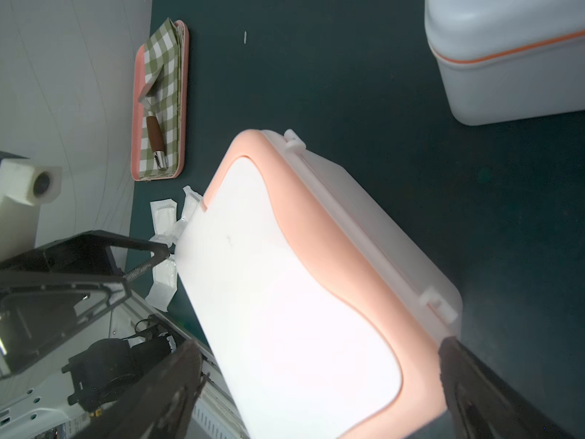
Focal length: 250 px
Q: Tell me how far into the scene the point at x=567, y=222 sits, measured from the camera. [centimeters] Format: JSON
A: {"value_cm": 18.5}
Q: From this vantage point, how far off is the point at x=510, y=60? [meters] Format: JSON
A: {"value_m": 0.117}
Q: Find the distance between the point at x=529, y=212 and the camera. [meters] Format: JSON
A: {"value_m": 0.200}
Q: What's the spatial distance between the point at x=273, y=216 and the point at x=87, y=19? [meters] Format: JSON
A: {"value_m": 0.685}
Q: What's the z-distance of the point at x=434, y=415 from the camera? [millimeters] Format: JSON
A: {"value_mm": 114}
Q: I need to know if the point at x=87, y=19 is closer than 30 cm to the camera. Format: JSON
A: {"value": false}
